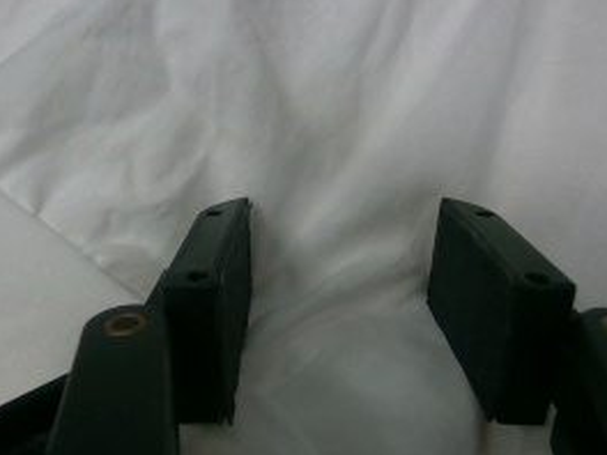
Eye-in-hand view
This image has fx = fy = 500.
camera to the point at (260, 198) distance pls
Answer in centimeters. Round it.
Answer: Approximately 13 cm.
Guess how far the point at (214, 184) is from the lens. Answer in centimeters. Round it.
Answer: Approximately 14 cm.
distance from camera to the point at (118, 162)? Answer in centimeters. Round it.
Answer: Approximately 15 cm.
Estimate the distance from the camera to the point at (70, 270). Answer in centimeters. Round it.
Answer: Approximately 15 cm.
Give an estimate of the distance between the point at (118, 162) and the point at (260, 198). Answer in centimeters. Round it.
Answer: Approximately 5 cm.
I need to know if the point at (180, 217) is closer than 20 cm to the camera. Yes or no?
Answer: Yes.
